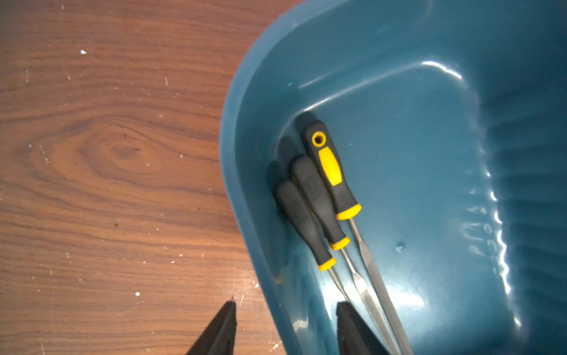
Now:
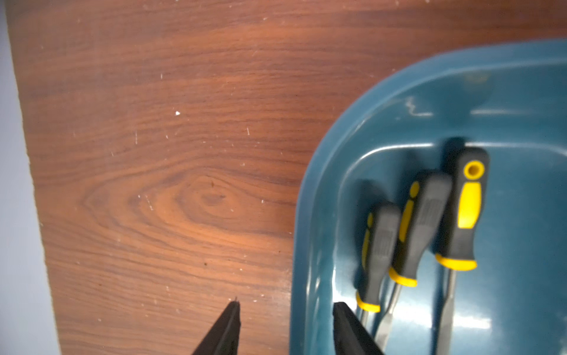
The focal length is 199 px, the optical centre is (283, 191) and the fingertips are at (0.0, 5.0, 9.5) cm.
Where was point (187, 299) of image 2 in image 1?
[94, 266]
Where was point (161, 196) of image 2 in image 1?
[61, 147]
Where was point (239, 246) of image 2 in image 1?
[155, 204]
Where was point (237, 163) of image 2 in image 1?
[154, 113]
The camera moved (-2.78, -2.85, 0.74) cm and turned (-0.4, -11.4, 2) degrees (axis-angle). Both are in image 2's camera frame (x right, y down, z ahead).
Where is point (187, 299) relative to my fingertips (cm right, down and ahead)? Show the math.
Match in image 1: (94, 266)
Lens distortion: small
Without the rotation = (94, 266) rotated by (0.4, 11.4, -2) degrees = (161, 259)
Shift in y = 259 - 299 = -40 px
Pixels from centre = 259 - 191 = 68 px
Depth = (focal length * move down - pixels from centre * move ahead) / shift = (199 * (-2.85) - 68 * 0.74) / (-40) = (-567.15 - 50.32) / (-40) = -617.47 / (-40) = 15.4 cm
Right of the camera ≈ -7.4 cm
Down from the camera ≈ 7.7 cm
Offset = (right, down, depth) - fingertips = (-7.4, 7.7, 15.4) - (0.0, 5.0, 9.5) = (-7.4, 2.7, 5.9) cm
Between the fingers? no
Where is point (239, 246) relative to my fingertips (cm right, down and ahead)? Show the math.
Match in image 1: (155, 204)
Lens distortion: small
Without the rotation = (155, 204) rotated by (0.4, 11.4, -2) degrees = (206, 205)
Shift in y = 205 - 246 = -41 px
Pixels from centre = 205 - 191 = 14 px
Depth = (focal length * move down - pixels from centre * move ahead) / shift = (199 * (-2.85) - 14 * 0.74) / (-41) = (-567.15 - 10.36) / (-41) = -577.51 / (-41) = 14.1 cm
Right of the camera ≈ -3.1 cm
Down from the camera ≈ 3.6 cm
Offset = (right, down, depth) - fingertips = (-3.1, 3.6, 14.1) - (0.0, 5.0, 9.5) = (-3.1, -1.4, 4.6) cm
Between the fingers? no
